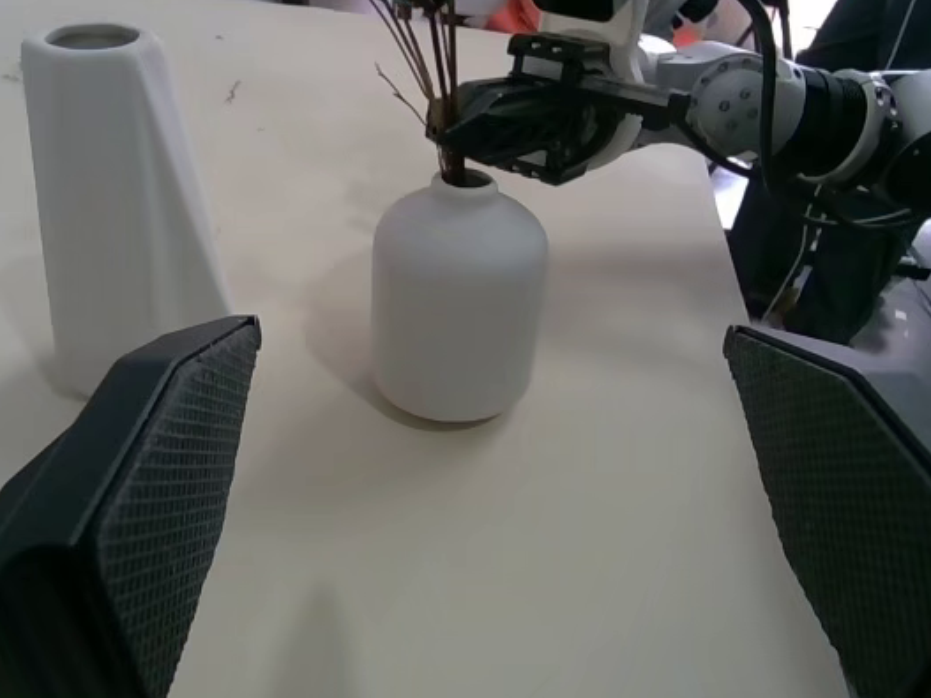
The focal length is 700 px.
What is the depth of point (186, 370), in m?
0.077
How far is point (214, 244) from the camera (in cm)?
27.6
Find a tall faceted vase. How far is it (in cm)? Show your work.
Pixel: (135, 274)
Endpoints: (39, 216), (202, 193)
Size in pixels = √((202 − 39)² + (216 − 193)²) = 165 px
True size ≈ 5.9 cm
Distance = focal length × true size / size in pixels = 700 × 5.9 / 165 = 25.0 cm
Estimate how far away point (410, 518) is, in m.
0.262
